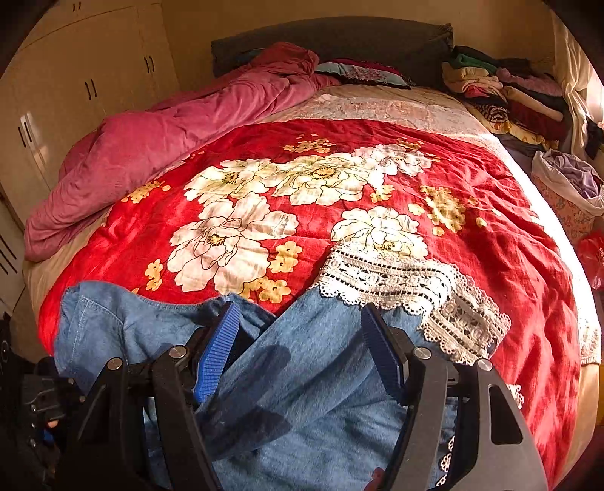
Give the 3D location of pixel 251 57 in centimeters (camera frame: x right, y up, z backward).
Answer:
(-40.3, 158.8, -142.0)

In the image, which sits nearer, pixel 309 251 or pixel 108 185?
pixel 309 251

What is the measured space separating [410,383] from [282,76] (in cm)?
142.1

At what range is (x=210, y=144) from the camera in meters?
0.579

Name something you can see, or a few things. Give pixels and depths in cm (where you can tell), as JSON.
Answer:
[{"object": "red floral blanket", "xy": [491, 212], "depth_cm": 23.8}, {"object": "headboard", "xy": [332, 38]}]

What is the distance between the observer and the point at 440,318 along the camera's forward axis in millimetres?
170

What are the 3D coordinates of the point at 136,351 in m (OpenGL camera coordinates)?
(-0.147, -0.093, -0.156)

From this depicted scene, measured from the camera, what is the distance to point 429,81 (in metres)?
1.227

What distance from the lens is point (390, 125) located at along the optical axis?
0.506 metres

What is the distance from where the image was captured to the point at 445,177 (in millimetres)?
321

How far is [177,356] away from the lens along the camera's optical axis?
0.072m

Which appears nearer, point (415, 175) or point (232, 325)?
point (232, 325)

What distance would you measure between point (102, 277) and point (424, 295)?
424mm

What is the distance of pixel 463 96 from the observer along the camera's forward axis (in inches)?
37.76

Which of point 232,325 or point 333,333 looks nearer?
point 232,325

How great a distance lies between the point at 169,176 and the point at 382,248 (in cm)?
46.7

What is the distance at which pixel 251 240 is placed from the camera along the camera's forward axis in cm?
26.9

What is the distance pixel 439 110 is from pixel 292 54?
1.009m
